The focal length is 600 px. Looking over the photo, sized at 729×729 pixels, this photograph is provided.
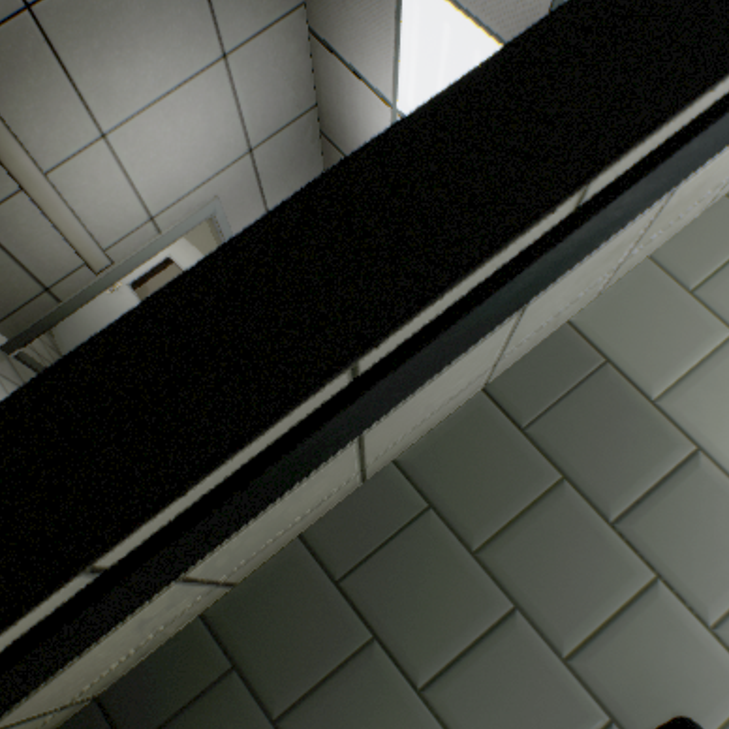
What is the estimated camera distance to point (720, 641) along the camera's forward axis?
1.12 m

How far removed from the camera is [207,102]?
447cm

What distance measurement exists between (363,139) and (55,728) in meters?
4.63

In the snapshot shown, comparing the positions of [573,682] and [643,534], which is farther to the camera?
[643,534]

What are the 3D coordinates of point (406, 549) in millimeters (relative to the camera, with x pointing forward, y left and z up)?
(1191, -82, -377)

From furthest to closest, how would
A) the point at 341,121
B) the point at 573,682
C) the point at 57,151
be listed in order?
the point at 341,121, the point at 57,151, the point at 573,682

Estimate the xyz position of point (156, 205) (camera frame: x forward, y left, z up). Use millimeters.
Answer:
(4842, 1678, 1249)

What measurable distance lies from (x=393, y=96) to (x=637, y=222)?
3.55 m

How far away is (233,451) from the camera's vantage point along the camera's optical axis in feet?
1.93

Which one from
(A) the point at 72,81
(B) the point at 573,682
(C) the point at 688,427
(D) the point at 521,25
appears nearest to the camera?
(B) the point at 573,682

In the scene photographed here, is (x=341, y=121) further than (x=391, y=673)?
Yes

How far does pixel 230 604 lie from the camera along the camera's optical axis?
1.15 m

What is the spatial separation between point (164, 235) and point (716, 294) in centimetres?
455

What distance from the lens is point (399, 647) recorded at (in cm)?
112

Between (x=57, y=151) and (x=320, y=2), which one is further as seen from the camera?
(x=320, y=2)

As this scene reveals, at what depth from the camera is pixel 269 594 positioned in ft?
3.81

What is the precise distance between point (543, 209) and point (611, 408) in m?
0.74

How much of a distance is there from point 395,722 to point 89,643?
64 centimetres

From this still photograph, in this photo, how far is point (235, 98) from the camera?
462 cm

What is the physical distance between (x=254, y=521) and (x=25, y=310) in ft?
15.2

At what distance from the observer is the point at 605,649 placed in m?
1.12

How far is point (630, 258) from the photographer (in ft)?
4.25

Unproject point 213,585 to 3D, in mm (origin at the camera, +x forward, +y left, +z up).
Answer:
(1017, 269, -392)
